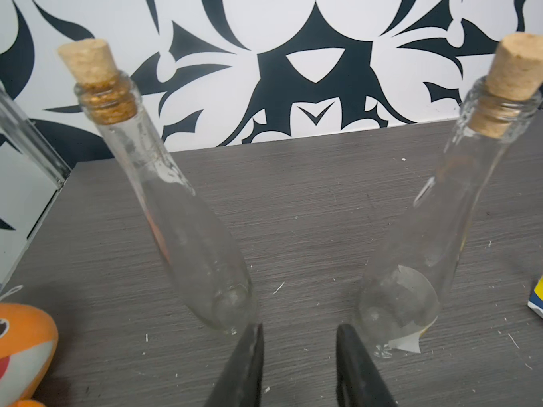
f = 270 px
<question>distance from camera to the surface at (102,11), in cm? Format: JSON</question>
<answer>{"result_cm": 45.7}</answer>
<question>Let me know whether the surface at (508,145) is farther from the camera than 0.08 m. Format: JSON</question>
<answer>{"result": true}</answer>
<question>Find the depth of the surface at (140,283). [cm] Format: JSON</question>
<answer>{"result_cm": 44.2}</answer>
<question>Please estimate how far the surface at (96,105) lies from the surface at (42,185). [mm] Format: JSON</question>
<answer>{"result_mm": 629}</answer>
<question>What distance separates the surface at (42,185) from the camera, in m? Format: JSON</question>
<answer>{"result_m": 0.629}</answer>
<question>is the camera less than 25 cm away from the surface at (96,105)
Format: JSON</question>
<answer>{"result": true}</answer>
